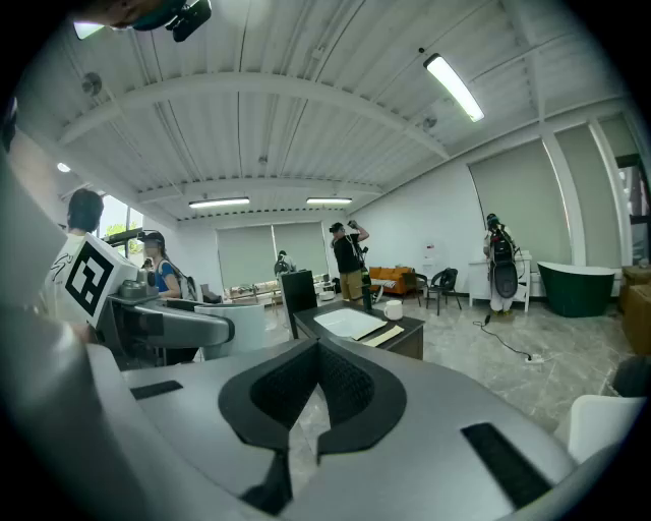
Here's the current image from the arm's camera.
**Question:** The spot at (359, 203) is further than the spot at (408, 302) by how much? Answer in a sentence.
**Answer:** The front-to-back separation from the spot at (408, 302) back to the spot at (359, 203) is 1.8 meters.

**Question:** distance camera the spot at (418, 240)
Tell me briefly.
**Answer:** The spot at (418, 240) sits 3.2 meters from the camera.

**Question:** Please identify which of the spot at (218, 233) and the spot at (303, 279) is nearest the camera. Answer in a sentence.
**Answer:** Of the spot at (218, 233) and the spot at (303, 279), the one in front from the camera's view is the spot at (303, 279).

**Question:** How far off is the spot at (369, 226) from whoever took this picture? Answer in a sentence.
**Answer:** Looking through the camera, the spot at (369, 226) is about 4.6 meters away.

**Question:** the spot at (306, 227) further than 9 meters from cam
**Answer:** no

